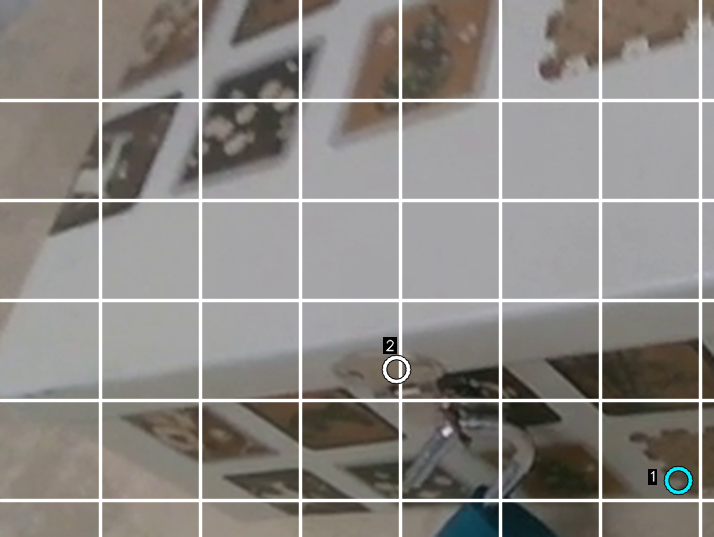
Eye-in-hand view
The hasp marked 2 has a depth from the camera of 186mm.
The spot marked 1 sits 210mm from the camera.
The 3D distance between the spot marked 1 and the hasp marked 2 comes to 68mm.
